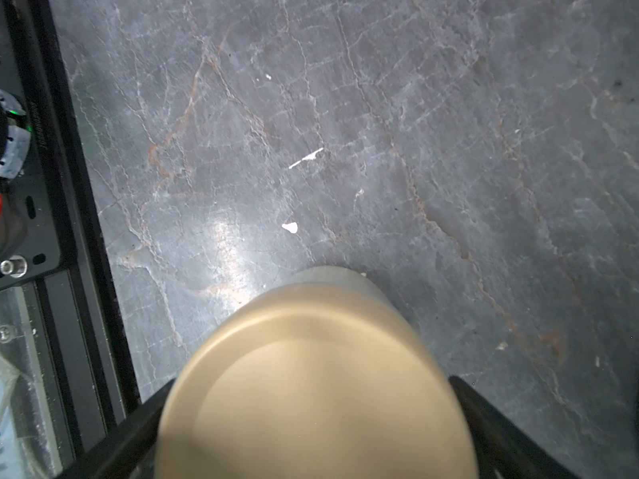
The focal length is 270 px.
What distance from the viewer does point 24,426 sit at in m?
0.193

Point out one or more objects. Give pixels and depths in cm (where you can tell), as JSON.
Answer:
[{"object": "flat tan lid", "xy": [313, 385]}, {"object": "grey marbled table", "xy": [395, 145], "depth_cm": 17.5}]

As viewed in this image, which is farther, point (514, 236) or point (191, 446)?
point (514, 236)

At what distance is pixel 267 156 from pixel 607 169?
0.209 metres

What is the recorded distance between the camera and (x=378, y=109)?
6.94 inches

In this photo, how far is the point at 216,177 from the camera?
0.186 m

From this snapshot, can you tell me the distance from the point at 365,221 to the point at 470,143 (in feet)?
0.261

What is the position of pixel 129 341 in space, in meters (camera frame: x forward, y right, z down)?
(0.191, -0.137, 0.068)

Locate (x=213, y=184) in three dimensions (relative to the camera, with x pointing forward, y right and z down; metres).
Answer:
(0.186, -0.074, -0.036)

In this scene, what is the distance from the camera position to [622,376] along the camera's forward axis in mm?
160

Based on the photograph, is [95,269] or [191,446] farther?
[95,269]

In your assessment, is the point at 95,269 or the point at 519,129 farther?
the point at 95,269

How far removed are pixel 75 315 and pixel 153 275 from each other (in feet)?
0.221

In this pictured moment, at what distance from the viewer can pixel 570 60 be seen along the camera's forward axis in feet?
0.543

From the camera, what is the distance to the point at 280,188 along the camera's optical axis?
0.182 metres

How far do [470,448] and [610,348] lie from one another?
166 mm

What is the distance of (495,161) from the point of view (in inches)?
6.65

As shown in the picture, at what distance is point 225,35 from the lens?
0.614ft
